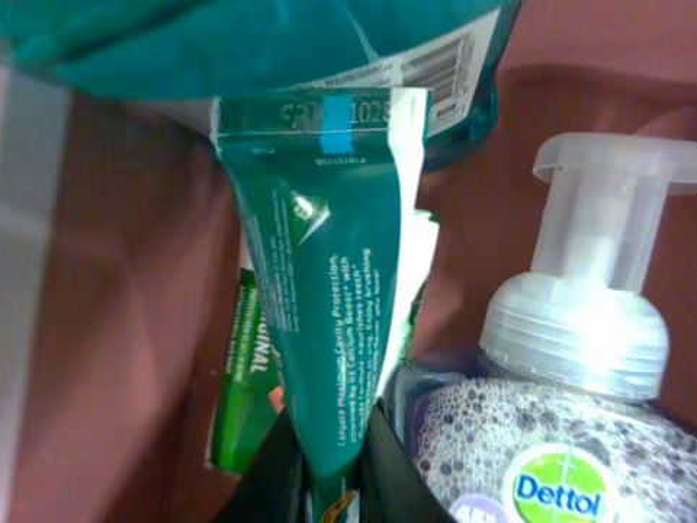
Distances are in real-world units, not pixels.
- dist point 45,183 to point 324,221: 16.5 centimetres
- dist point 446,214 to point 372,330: 9.4 centimetres
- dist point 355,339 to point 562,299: 6.9 centimetres
